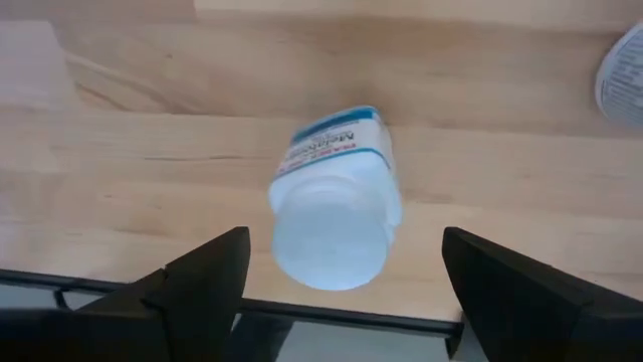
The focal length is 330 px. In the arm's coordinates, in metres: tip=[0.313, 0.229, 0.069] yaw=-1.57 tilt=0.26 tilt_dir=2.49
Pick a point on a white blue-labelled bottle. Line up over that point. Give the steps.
White blue-labelled bottle: at (337, 196)
Spot straight below the gripper: (350, 238)
Gap right in the picture: about -0.005 m
Gap up in the picture: about 0.017 m
Picture right, in the arm's axes = (cos(yaw), sin(yaw)) = (cos(-1.57), sin(-1.57)) = (0.001, -1.000)
Picture up, in the arm's axes = (-sin(yaw), cos(yaw)) = (1.000, 0.001)
Move = gap right * picture right + gap up * picture up = -0.005 * (0.001, -1.000) + 0.017 * (1.000, 0.001) = (0.017, 0.005) m
New position = tip + move = (0.313, 0.229) + (0.017, 0.005) = (0.330, 0.234) m
Distance to move = sqrt(0.017^2 + 0.005^2) = 0.018 m
Lined up before moving (within 0.02 m)? 0.018 < 0.02, so yes
